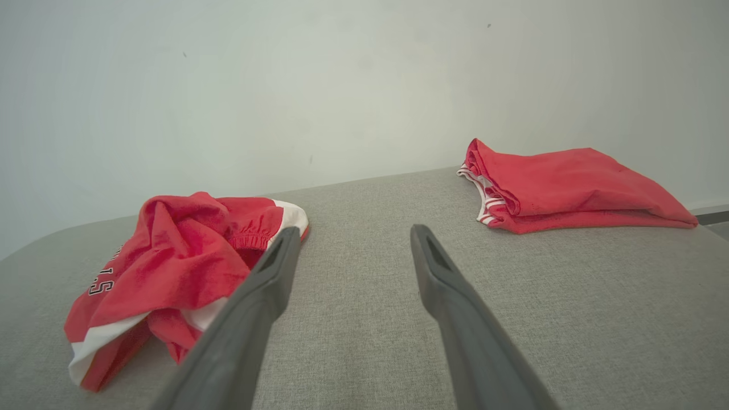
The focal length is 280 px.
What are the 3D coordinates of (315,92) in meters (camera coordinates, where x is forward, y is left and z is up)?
(0.555, 0.100, 0.268)

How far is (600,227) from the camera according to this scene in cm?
28.3

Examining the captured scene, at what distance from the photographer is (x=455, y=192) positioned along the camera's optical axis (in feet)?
1.253

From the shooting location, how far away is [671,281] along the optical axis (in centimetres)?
22.0

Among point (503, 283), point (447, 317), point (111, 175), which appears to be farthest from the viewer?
point (111, 175)

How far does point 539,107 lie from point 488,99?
110mm

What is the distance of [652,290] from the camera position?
0.215m

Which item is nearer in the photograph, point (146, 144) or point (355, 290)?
point (355, 290)

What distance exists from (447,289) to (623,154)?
2.608 feet

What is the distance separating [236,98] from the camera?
0.559 m

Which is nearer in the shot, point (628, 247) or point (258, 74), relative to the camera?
point (628, 247)

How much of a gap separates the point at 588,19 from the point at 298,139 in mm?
598

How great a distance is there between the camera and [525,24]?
1.634ft

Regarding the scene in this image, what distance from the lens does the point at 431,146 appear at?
23.96 inches

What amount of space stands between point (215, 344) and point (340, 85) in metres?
0.574

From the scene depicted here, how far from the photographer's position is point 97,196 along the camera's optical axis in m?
0.661

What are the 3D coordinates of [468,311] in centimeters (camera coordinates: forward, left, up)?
(7.2, -2.6, -2.2)

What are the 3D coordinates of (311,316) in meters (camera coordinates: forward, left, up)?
(0.235, 0.046, -0.076)

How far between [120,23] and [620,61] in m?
0.960

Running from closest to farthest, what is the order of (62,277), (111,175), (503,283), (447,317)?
(447,317), (503,283), (62,277), (111,175)

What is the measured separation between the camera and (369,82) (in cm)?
54.6

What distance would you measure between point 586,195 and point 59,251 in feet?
2.277

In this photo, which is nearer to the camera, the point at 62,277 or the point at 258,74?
the point at 62,277
